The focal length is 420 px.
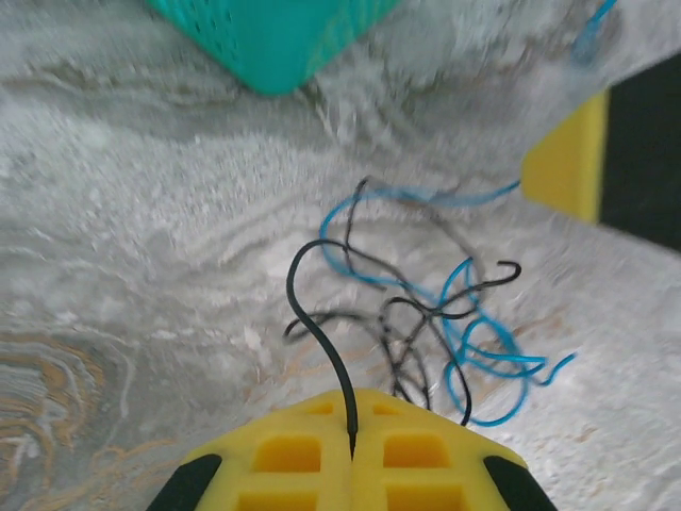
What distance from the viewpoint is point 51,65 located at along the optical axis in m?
0.18

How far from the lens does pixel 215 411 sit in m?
0.15

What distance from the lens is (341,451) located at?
0.06 m

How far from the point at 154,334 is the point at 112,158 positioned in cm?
7.6

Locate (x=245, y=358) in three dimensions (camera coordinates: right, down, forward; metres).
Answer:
(-0.038, 0.038, 0.157)

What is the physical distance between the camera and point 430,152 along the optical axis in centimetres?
20.9

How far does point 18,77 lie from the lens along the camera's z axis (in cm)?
17.1

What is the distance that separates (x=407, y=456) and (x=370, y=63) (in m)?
0.20

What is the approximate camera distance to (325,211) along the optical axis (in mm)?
185

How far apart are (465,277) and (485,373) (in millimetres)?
43

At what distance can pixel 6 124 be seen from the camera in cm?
16.4

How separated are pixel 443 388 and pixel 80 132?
183mm

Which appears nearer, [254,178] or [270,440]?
[270,440]

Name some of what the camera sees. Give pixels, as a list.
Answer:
- blue cable (479, 341)
- black cable (309, 319)

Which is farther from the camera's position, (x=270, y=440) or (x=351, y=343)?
(x=351, y=343)

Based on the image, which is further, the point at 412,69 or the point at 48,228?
the point at 412,69

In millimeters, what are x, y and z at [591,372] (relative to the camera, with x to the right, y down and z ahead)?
(113, 53, 191)

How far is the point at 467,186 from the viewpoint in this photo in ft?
0.68
